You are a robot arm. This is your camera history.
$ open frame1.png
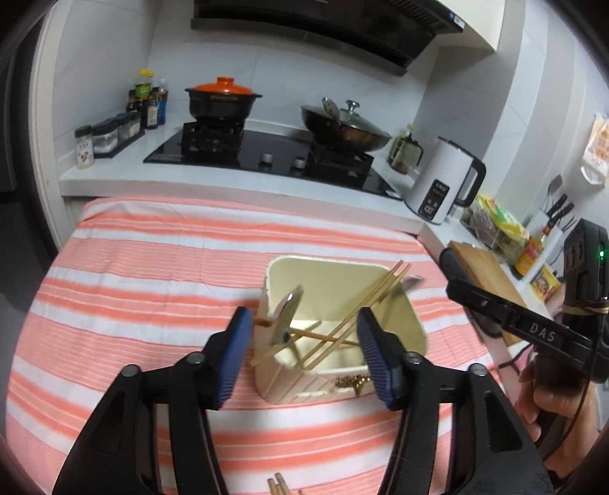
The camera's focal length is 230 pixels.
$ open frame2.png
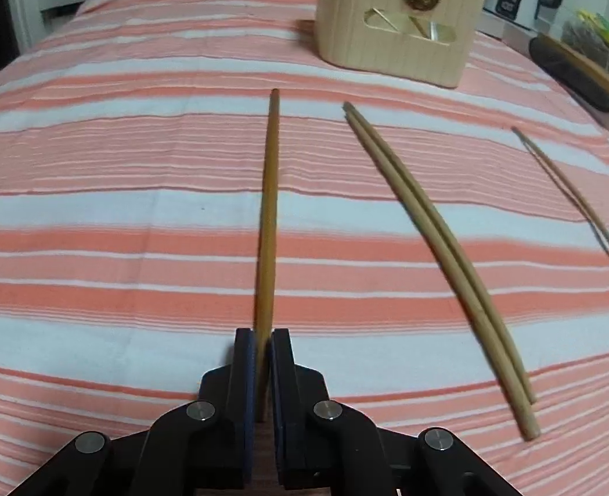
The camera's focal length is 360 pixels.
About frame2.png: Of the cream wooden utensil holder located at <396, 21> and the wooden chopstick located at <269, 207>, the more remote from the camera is the cream wooden utensil holder.
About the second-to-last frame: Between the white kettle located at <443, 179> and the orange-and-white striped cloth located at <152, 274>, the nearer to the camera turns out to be the orange-and-white striped cloth.
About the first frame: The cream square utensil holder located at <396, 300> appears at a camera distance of 26.3 centimeters.
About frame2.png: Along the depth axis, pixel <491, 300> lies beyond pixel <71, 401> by 5.8 centimeters.
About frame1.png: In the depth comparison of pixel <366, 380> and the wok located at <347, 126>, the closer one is pixel <366, 380>.
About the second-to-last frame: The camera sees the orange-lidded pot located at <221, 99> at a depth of 53.1 centimeters.
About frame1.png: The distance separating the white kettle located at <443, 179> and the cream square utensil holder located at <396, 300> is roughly 47.2 centimeters.
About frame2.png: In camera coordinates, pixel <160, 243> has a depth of 15.5 centimeters.
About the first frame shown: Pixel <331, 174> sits 66.5 centimeters from the camera.
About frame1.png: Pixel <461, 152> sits 48.7 centimeters from the camera.
